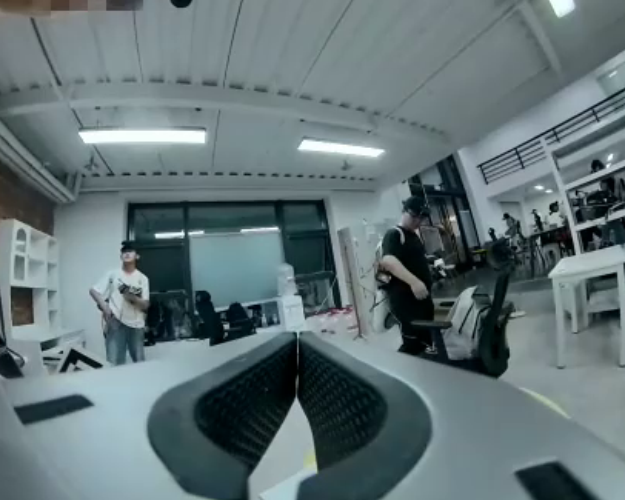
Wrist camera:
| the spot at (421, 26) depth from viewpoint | 1.48 m |
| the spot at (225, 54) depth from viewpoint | 1.56 m |
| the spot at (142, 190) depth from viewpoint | 3.58 m |
